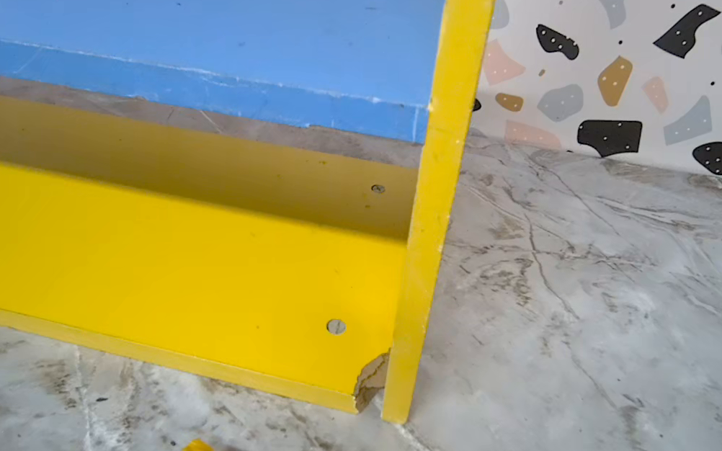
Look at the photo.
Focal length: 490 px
Query: What's the straight distance from the surface at x=638, y=222 over to the surface at x=682, y=338?
Result: 11.0 centimeters
Query: Compute the depth of the surface at x=76, y=16 in camera coordinates.
Result: 17.4 centimeters
Query: Work out how far the surface at x=480, y=326 is from the camera's viewpoint.
Result: 26.9 centimeters
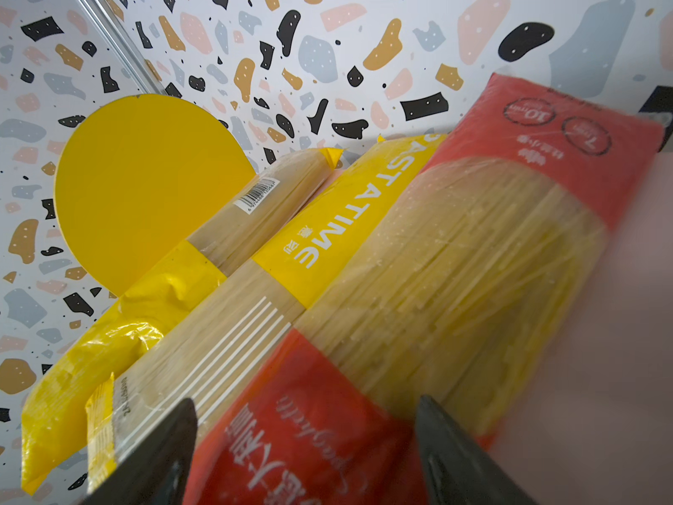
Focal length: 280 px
Query: What's the straight distance from the surface at x=80, y=94 over to the surface at x=297, y=161?
Result: 54.9 centimeters
Query: Compute the depth of the surface at x=96, y=306 in camera coordinates.
Result: 55.6 centimeters
Query: Work out how far the surface at x=11, y=298 is from the camera's viewpoint.
Result: 45.3 centimeters
